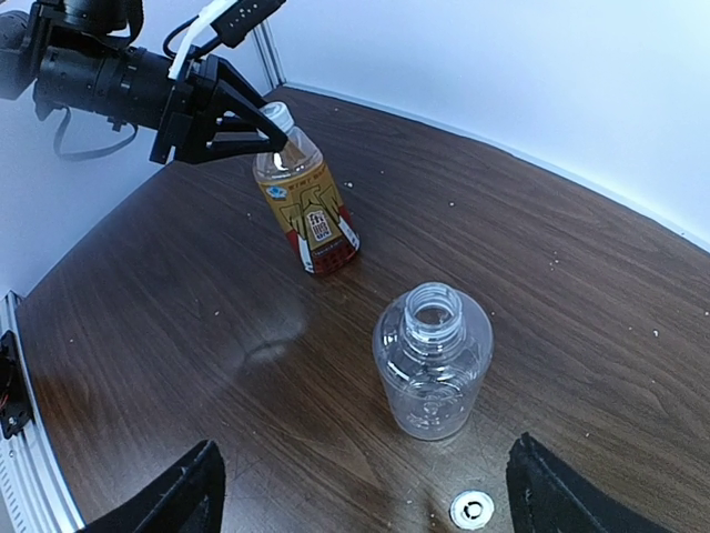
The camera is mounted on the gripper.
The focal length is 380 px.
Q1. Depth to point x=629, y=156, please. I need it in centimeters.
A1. 38.0 cm

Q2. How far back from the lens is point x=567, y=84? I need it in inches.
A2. 15.0 in

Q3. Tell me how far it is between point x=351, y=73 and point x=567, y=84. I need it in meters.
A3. 0.388 m

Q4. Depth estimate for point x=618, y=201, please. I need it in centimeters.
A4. 40.9 cm

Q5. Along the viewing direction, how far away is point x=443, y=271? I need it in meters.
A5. 0.390 m

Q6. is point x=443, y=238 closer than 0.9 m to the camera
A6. yes

